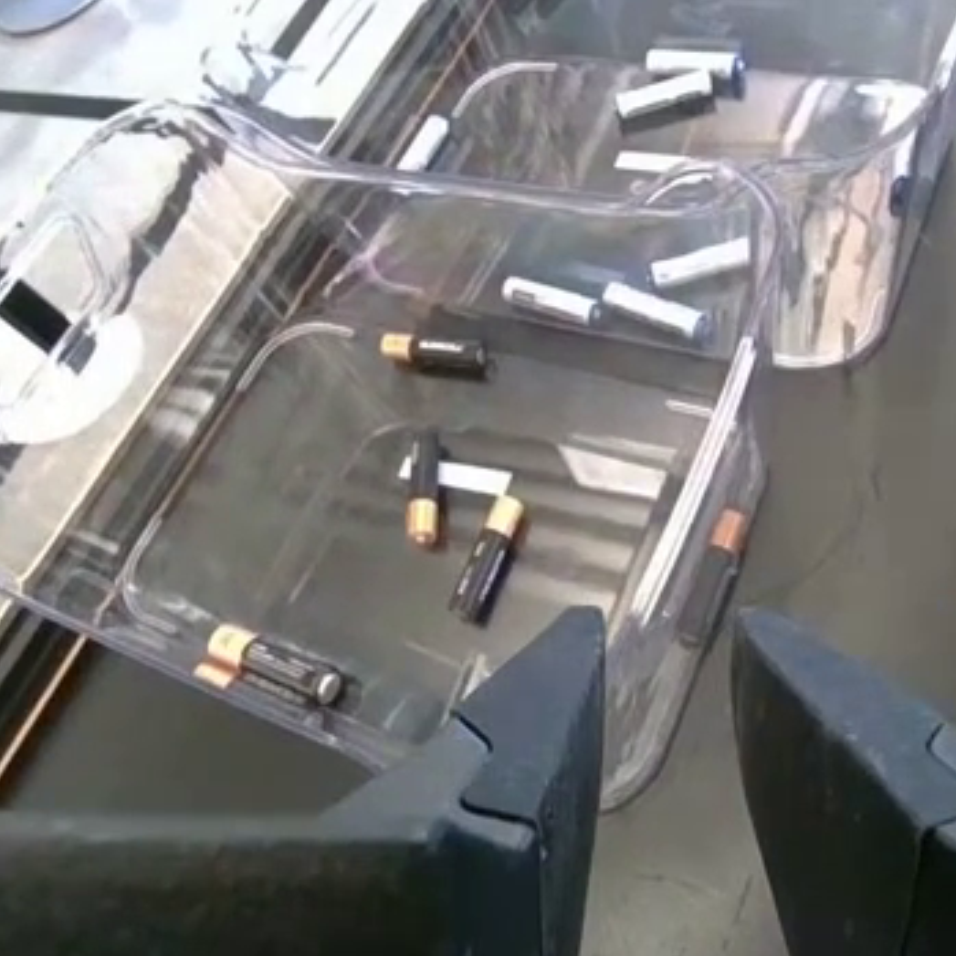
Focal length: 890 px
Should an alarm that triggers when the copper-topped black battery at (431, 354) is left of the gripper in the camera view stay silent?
no

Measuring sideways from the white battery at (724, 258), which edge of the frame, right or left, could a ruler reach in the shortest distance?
right

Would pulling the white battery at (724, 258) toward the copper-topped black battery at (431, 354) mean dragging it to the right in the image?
no

